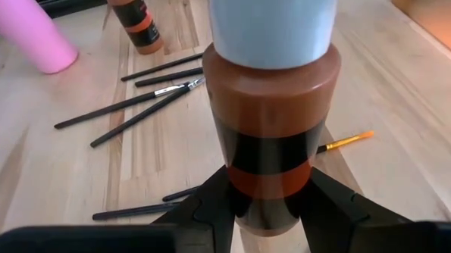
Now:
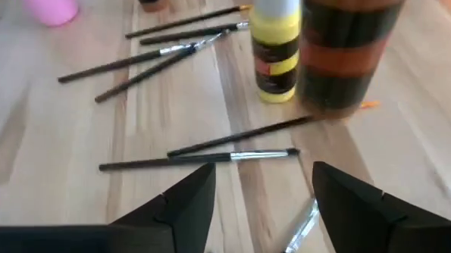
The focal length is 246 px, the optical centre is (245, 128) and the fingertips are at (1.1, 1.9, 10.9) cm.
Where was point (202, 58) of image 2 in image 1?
[196, 97]
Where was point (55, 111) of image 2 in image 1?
[51, 158]
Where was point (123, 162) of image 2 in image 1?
[117, 210]
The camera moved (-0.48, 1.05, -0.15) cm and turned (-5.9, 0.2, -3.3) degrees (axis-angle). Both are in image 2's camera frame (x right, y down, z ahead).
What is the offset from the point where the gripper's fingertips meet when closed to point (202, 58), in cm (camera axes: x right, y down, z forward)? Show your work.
Match in image 1: (196, 97)
Lens distortion: small
Without the rotation = (196, 97) rotated by (5.9, -0.2, 3.3) degrees = (197, 68)
Shift in y = 68 − 58 = 10 px
Pixels from centre = 68 − 128 = -60 px
Depth = (focal length × move down − pixels from centre × move ahead) ÷ shift = (246 × 1.05 − (-60) × (-0.15)) ÷ 10 = (258.3 − 9) ÷ 10 = 249.3 ÷ 10 = 24.9 cm
Right of the camera = (x − centre x) × depth ÷ focal length = (202 − 245) × 24.9 ÷ 246 = -4.4 cm
Down from the camera = (y − centre y) × depth ÷ focal length = (58 − 128) × 24.9 ÷ 246 = -7.1 cm
From the fingertips = (right, down, depth) − fingertips = (-4.4, -7.1, 24.9) − (1.1, 1.9, 10.9) = (-5.5, -9.0, 14.0) cm
Would closing now pinch that exact spot? no
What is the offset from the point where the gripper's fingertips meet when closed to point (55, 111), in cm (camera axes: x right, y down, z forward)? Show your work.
Match in image 1: (51, 158)
Lens distortion: small, but the parallax is too slight for a reliable depth
Depth by eye ≈ 22.7 cm
Right of the camera ≈ -17.7 cm
Down from the camera ≈ -1.6 cm
From the fingertips = (right, down, depth) − fingertips = (-17.7, -1.6, 22.7) − (1.1, 1.9, 10.9) = (-18.8, -3.5, 11.8) cm
Would closing now pinch that exact spot? no
